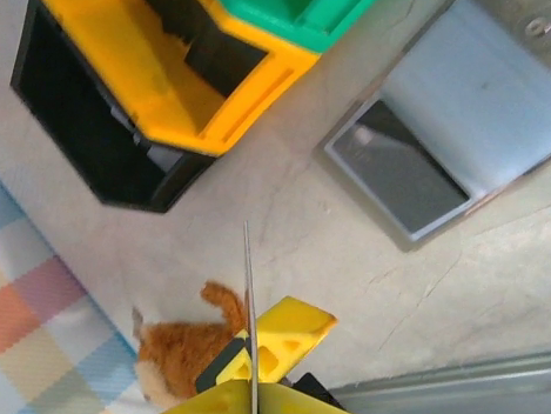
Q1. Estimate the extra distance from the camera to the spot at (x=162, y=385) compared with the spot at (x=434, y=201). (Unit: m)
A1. 0.215 m.

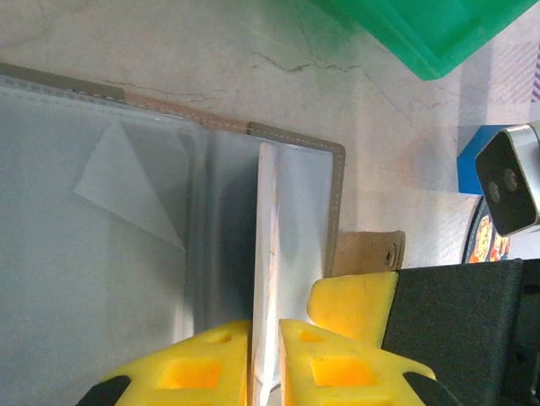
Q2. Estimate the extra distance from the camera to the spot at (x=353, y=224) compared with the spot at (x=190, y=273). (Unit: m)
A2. 0.069 m.

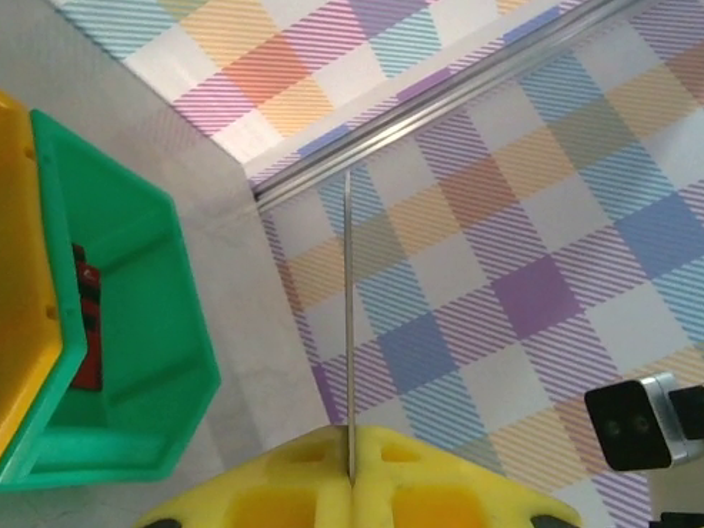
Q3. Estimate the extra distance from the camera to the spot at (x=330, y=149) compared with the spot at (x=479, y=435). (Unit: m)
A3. 0.177 m.

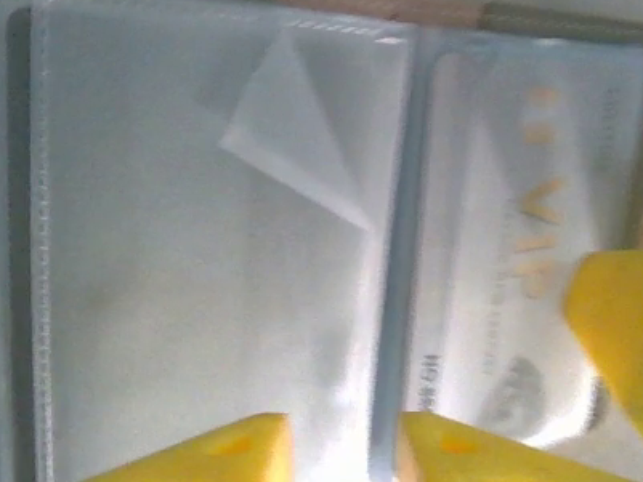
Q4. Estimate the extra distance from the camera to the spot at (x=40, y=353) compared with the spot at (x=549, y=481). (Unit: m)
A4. 0.027 m.

